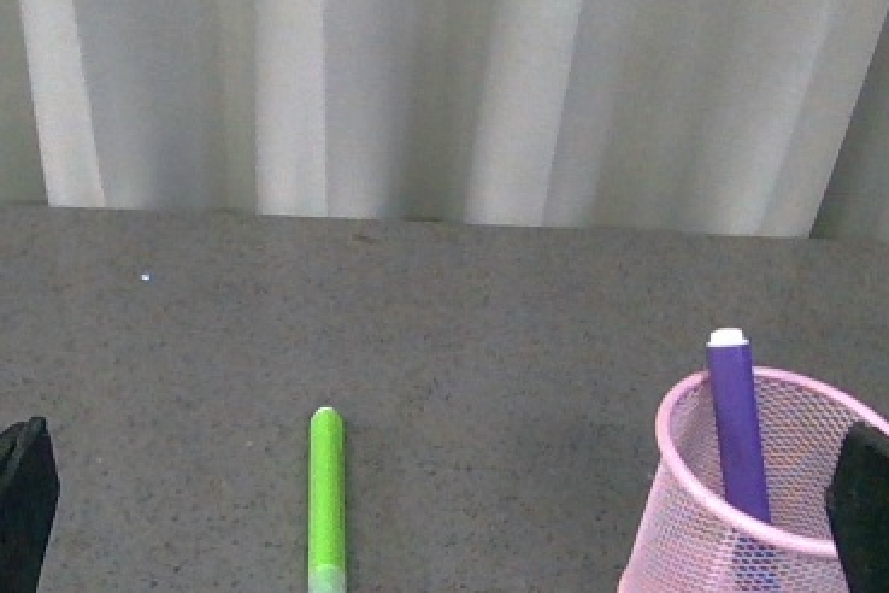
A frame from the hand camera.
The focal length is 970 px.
Should the end effector go left or right so it's aligned with the green marker near (328, 468)? Answer in JSON.
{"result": "left"}
How far is the purple pen near (728, 355) from the end of the gripper fingers (m)? Answer in JSON.
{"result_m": 0.283}
what's the forward distance to the green marker near (328, 468) from the fingertips along the gripper's axis
Use m. Answer in JSON.
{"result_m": 0.258}
For alignment with the green marker near (328, 468), how much vertical motion in the tool frame does the gripper need (m)? Answer in JSON. Use signs: + is up.
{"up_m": -0.235}
